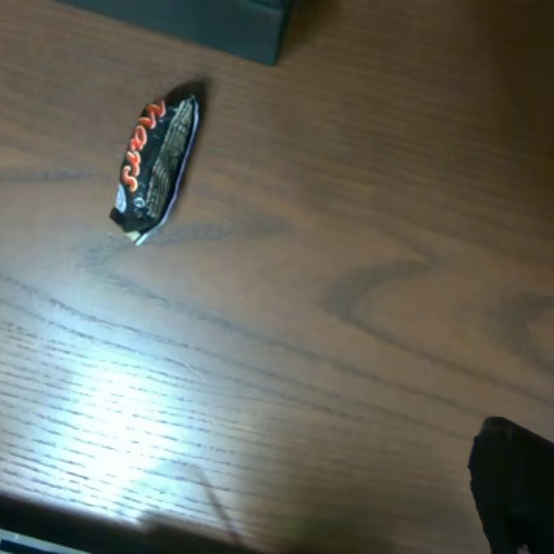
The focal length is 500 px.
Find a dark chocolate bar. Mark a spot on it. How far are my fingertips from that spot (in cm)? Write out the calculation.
Where the fingertips would meet: pixel (225, 458), depth ≈ 9.5 cm
Dark chocolate bar: pixel (160, 143), depth ≈ 24.8 cm
Forward = object depth - fingertip depth = 24.8 - 9.5 = 15.3 cm
Right of the fingertips ≈ -3.2 cm
Down from the fingertips ≈ -10.0 cm
Distance = √(forward² + right² + down²) = √(15.3² + (-3.2)² + (-10.0)²) = 18.6 cm
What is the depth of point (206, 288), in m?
0.281
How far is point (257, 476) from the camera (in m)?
0.294
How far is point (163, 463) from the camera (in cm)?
29.5
